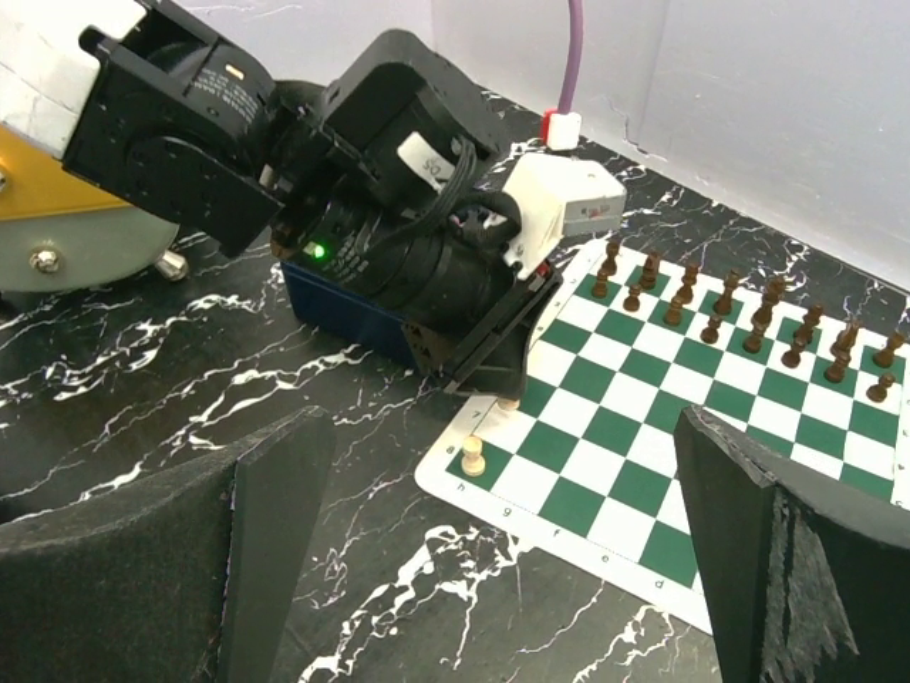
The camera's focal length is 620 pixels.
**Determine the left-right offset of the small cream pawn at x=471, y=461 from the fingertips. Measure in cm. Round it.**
Best guess: 3 cm left.

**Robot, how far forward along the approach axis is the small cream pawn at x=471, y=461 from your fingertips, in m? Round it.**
About 0.14 m.

